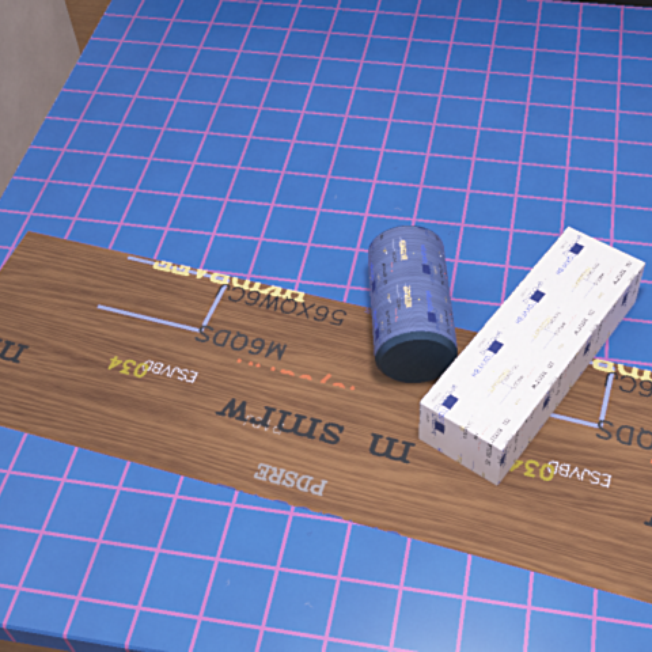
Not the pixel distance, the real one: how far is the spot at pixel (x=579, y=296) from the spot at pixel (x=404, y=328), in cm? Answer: 14.7 cm
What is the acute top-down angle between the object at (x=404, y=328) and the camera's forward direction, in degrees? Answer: 3°
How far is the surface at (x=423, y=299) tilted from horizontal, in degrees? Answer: 14°
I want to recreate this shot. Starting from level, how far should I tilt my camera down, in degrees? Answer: 51°
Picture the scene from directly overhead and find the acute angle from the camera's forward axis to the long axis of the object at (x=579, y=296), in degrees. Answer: 43°
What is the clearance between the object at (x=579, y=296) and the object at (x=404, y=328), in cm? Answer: 0.8 cm
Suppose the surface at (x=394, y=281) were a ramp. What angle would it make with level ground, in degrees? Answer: 25°
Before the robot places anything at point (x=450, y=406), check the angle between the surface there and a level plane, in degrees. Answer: 0°
